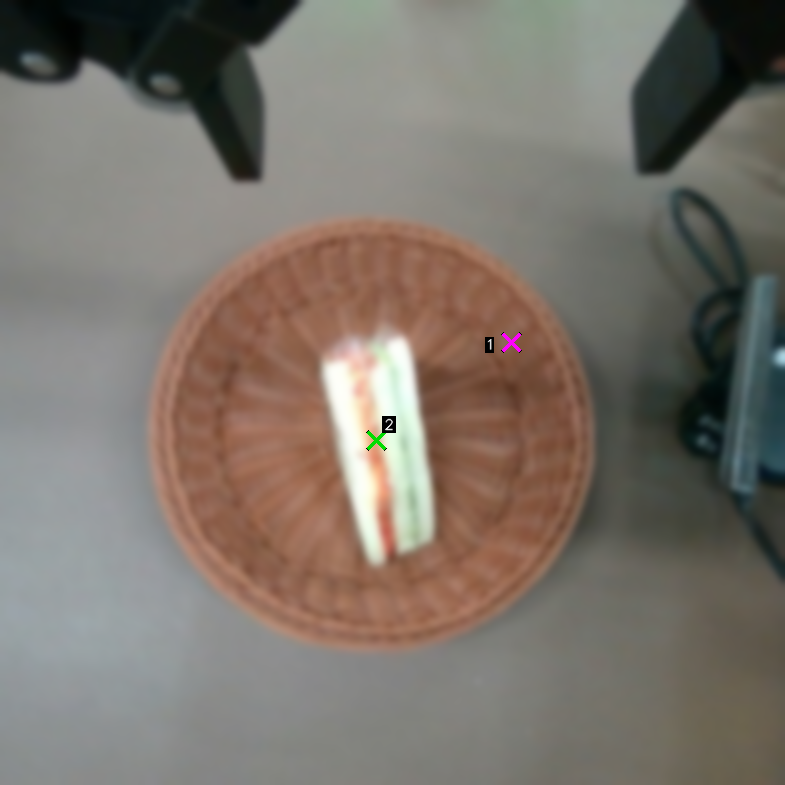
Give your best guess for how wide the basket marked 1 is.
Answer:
The width across the basket marked 1 works out to 29.3 cm.
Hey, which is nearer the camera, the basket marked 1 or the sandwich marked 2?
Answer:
Of the basket marked 1 and the sandwich marked 2, the shallower in depth is the sandwich.
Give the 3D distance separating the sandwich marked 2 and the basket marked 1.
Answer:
The basket marked 1 lies at a distance from the sandwich marked 2 of about 15.8 cm.
